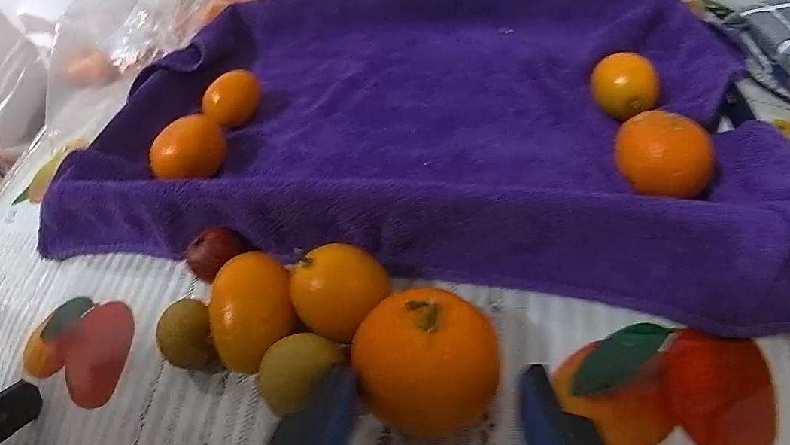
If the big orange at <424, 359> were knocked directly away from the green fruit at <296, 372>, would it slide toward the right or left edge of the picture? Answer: right
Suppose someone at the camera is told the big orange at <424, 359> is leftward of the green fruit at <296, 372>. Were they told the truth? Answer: no
